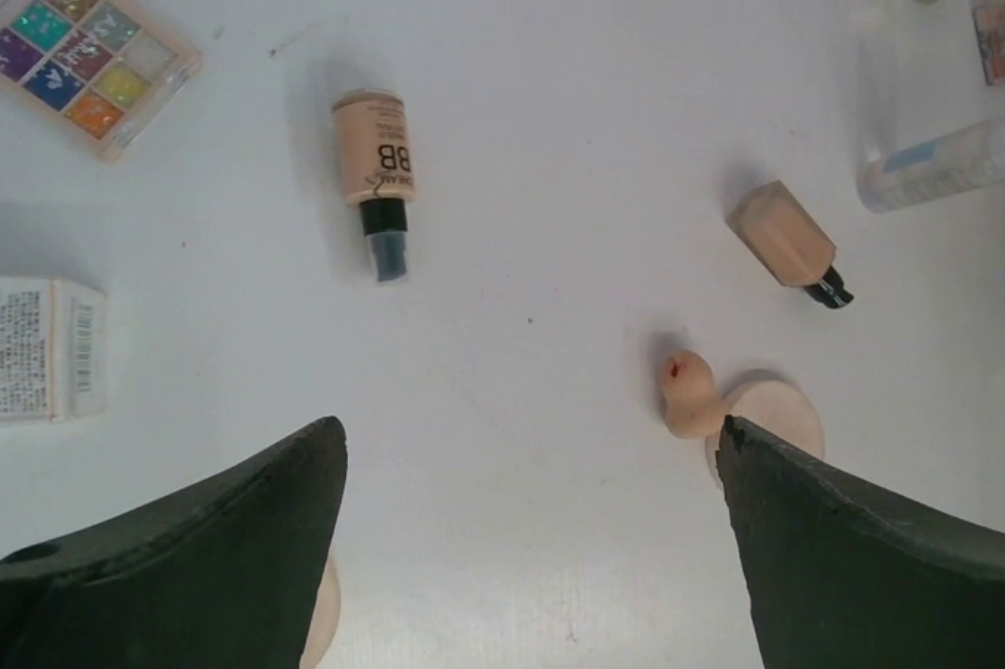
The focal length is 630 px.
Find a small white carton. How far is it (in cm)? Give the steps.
Pixel: (9, 333)
Edge pixels: (8, 279), (8, 421)
Apparent size = 421 - 279 = 142 px
True size ≈ 5.4 cm
Depth = focal length × true size / apparent size = 630 × 5.4 / 142 = 24.0 cm
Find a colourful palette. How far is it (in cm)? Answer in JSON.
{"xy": [82, 55], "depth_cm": 29.2}
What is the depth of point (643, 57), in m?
0.405
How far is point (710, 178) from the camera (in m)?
0.421
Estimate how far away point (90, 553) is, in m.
0.072
